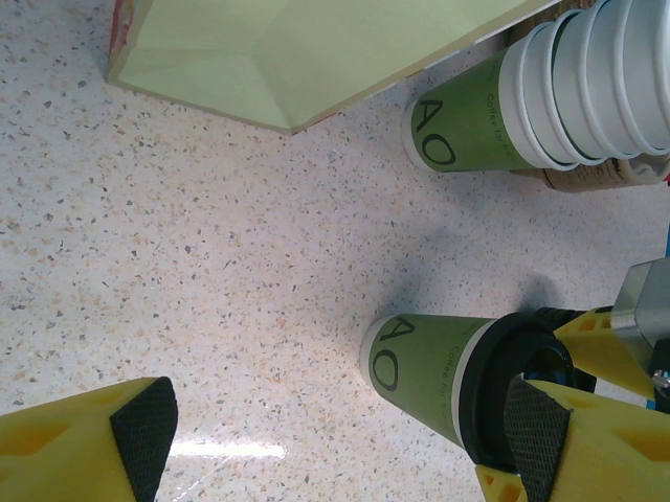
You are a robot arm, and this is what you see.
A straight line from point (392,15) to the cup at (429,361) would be eighteen centimetres long.
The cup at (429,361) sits twenty-four centimetres from the camera.
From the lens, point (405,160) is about thirty-two centimetres away.
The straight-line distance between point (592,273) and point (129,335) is fifty-two centimetres.
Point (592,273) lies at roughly fifty-one centimetres from the camera.
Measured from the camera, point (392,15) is fourteen centimetres away.
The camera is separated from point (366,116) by thirty centimetres.
